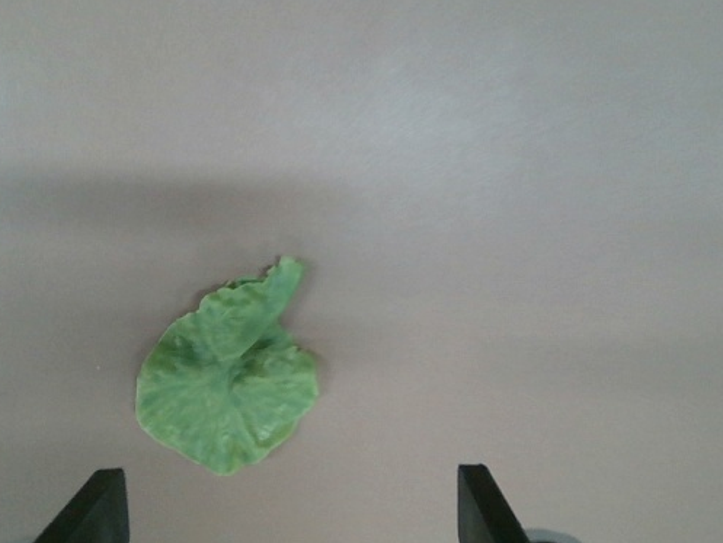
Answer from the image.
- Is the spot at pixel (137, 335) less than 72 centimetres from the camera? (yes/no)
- yes
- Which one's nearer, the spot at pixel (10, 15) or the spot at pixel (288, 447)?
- the spot at pixel (10, 15)
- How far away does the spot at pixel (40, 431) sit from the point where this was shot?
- roughly 33.0 centimetres
